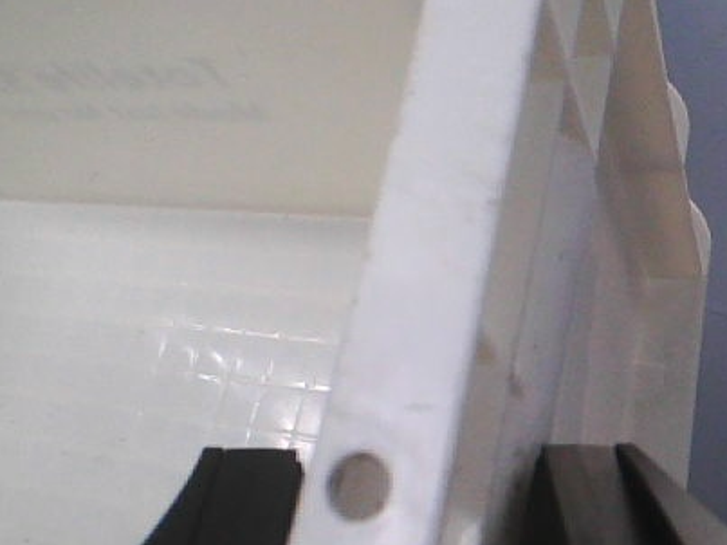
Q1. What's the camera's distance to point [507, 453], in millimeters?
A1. Looks like 104 mm.

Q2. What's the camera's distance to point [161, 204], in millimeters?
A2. Looks like 410 mm.

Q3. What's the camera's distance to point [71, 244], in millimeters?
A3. Looks like 426 mm.

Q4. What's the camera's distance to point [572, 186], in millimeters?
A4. Looks like 138 mm.

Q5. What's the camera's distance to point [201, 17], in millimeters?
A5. Looks like 271 mm.

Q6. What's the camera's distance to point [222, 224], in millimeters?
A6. Looks like 396 mm.

